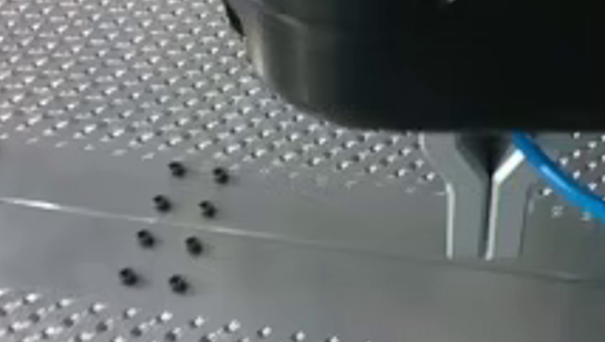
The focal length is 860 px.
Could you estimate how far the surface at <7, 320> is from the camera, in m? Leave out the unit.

0.523

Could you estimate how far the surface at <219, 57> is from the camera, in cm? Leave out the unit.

67.6

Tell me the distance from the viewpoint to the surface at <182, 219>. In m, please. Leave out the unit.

0.566

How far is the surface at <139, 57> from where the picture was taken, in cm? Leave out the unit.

67.9

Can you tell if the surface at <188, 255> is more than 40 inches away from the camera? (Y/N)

N

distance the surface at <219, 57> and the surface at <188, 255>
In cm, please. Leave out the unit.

19.0

